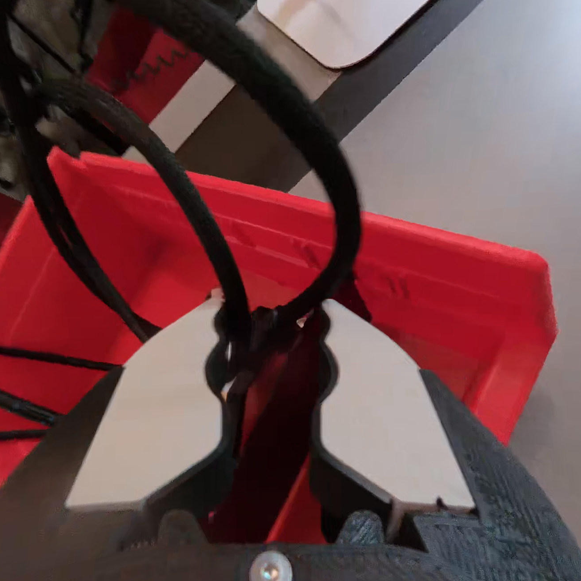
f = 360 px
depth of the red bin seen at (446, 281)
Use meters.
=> 0.134 m
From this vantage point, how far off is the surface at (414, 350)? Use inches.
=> 7.9 in
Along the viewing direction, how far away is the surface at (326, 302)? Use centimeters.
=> 12.3 cm
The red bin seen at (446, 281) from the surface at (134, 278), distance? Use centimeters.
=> 25.6 cm
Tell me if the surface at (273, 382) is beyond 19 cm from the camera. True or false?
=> false
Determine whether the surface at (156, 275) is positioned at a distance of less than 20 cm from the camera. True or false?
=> false
